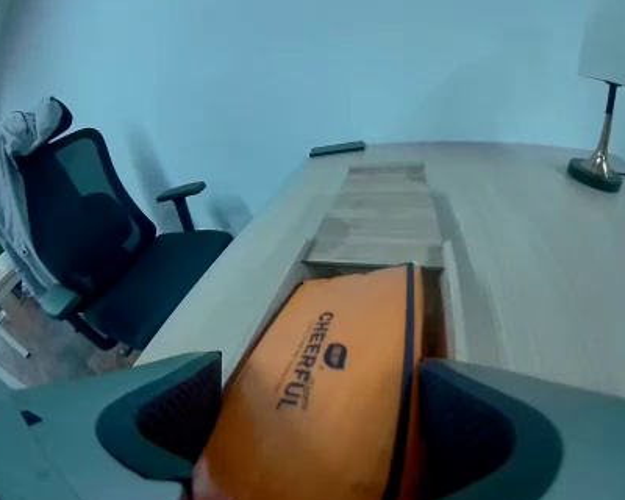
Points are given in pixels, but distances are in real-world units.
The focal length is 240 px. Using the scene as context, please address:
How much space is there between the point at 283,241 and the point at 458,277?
0.764 ft

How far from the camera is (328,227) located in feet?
0.709

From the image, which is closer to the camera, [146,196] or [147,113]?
[147,113]

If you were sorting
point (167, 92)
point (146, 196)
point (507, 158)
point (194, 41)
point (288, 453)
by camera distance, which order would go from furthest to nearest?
point (146, 196)
point (167, 92)
point (194, 41)
point (507, 158)
point (288, 453)

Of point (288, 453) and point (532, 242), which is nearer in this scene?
point (288, 453)

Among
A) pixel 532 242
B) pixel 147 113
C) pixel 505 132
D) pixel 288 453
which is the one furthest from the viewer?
pixel 147 113

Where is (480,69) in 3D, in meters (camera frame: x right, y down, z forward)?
(0.419, -0.457, 0.421)

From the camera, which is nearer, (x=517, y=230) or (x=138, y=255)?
(x=517, y=230)

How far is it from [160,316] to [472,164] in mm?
878

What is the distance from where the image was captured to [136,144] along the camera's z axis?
933 millimetres

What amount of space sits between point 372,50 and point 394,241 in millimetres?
599

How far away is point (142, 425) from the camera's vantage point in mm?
48

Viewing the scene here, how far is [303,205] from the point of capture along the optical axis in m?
0.420

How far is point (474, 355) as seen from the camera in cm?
16.0

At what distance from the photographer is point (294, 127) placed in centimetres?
69.0

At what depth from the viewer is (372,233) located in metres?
0.195

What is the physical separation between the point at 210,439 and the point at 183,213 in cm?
98.9

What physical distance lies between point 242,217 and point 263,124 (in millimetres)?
432

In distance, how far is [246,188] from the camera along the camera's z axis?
2.963ft

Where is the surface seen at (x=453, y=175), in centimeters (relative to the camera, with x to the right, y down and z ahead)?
(27.6, -14.5, 40.3)

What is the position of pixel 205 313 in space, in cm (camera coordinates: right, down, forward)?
(-12.5, 7.4, 26.0)

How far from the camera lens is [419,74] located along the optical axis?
1.594ft

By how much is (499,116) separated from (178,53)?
3.383 feet
